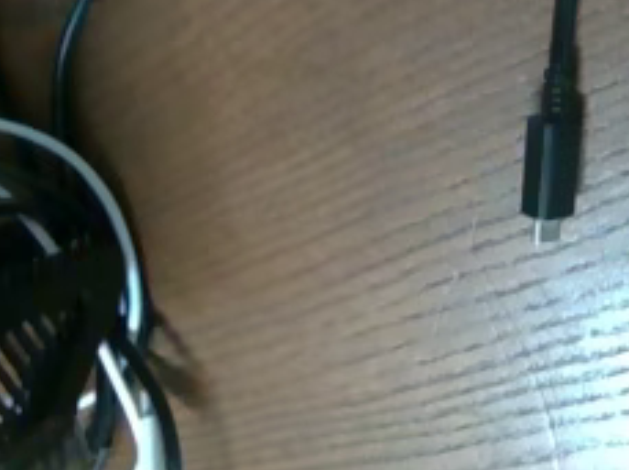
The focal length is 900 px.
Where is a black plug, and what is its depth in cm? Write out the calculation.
Pixel: (553, 127)
Endpoints: (547, 241), (558, 70)
Size in the image = √((558 − 547)² + (241 − 70)²) = 171 px
Actual size ≈ 3.8 cm
Depth = focal length × actual size / size in the image = 900 × 3.8 / 171 = 20.0 cm
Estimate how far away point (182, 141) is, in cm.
23.1
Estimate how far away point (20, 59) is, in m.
0.24
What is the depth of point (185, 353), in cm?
25.2
